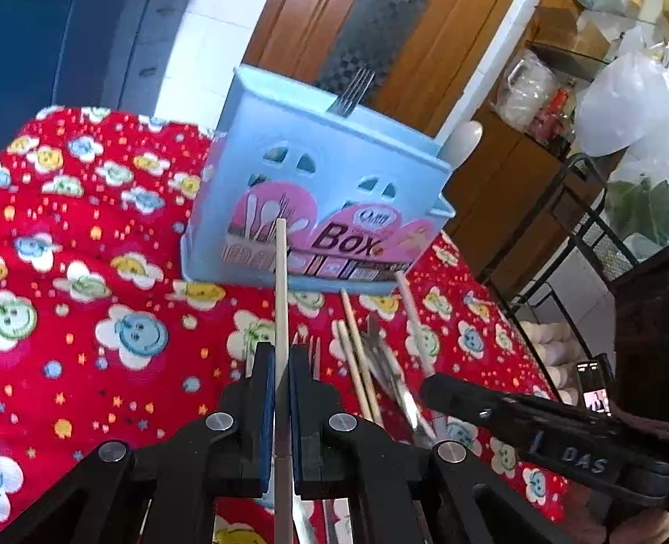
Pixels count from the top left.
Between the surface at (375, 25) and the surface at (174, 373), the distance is 140 centimeters.
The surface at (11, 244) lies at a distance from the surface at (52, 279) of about 5 centimeters.
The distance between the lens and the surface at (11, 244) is 16 centimeters.
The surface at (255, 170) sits 18 centimeters from the camera.
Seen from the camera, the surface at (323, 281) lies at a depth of 26 centimeters.
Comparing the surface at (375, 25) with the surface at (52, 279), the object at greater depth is the surface at (375, 25).
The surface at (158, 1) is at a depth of 71 centimeters.
